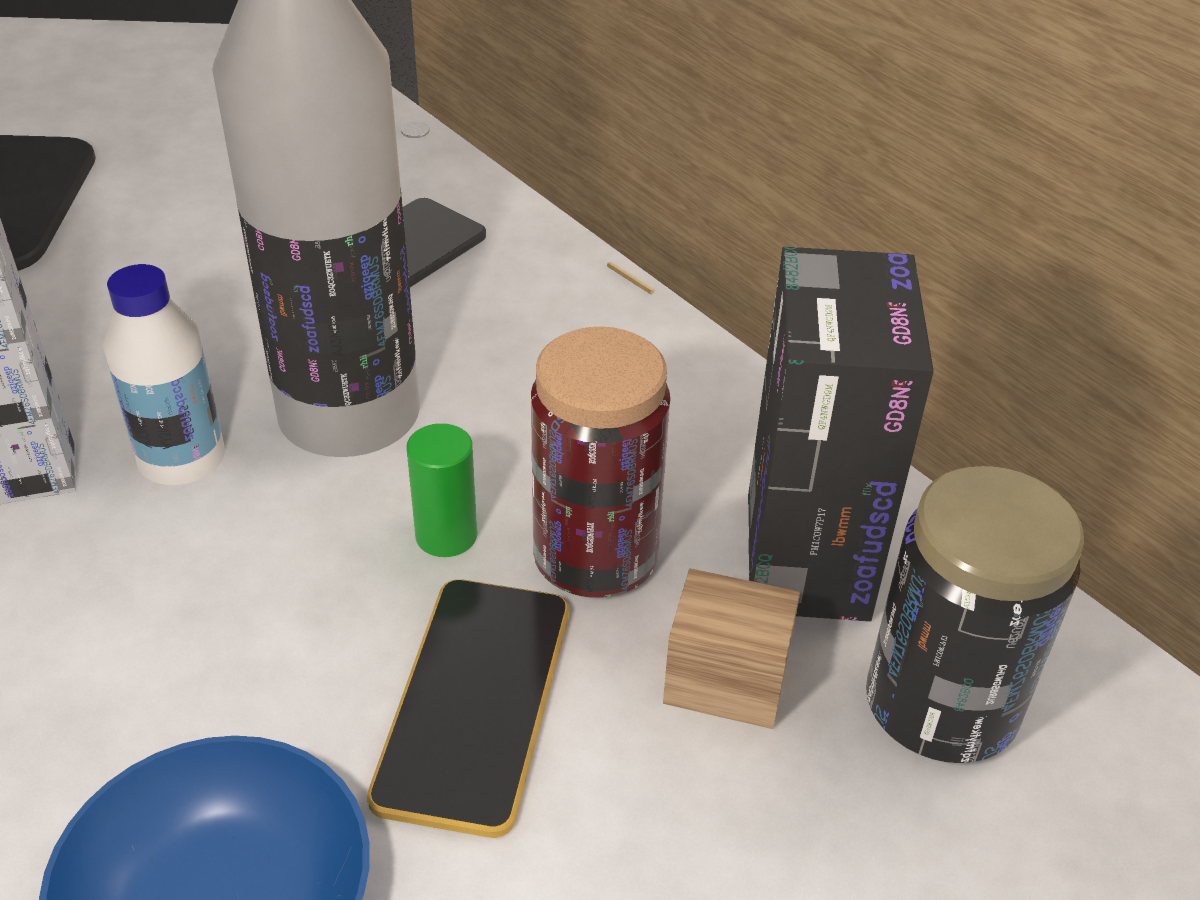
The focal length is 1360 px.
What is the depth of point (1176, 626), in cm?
109.1
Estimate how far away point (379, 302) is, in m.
0.752
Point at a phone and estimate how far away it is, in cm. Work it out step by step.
Location: (471, 710)
Edge pixels: (404, 689), (540, 724)
Apparent size = sqrt((540 - 404)^2 + (724 - 689)^2) = 140 px
Real size ≈ 7.1 cm
Depth = focal length * real size / apparent size = 1360 * 7.1 / 140 = 69.0 cm
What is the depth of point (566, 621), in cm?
71.7
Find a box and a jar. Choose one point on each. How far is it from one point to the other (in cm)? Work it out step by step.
Box: at (837, 426), depth ≈ 63.6 cm
Jar: at (973, 612), depth ≈ 58.7 cm
Gap across the image ≈ 9.5 cm
Depth gap = 63.6 - 58.7 = 4.9 cm
Distance = sqrt(gap across the image^2 + depth gap^2) = sqrt(9.5^2 + 4.9^2) = 10.7 cm
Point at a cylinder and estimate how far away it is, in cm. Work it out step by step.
Location: (442, 489)
Edge pixels: (438, 423), (445, 556)
Apparent size = sqrt((445 - 438)^2 + (556 - 423)^2) = 133 px
Real size ≈ 7.6 cm
Depth = focal length * real size / apparent size = 1360 * 7.6 / 133 = 77.7 cm
